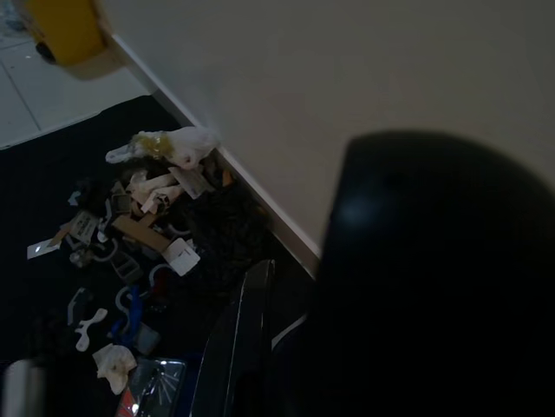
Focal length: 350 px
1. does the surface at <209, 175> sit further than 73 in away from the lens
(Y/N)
N.
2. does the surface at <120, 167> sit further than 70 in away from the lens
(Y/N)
N.
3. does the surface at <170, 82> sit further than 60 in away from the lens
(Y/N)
N.
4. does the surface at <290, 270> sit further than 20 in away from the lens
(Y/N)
Y.
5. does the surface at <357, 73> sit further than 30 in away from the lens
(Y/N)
N.
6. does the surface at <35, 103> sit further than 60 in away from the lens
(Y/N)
N.
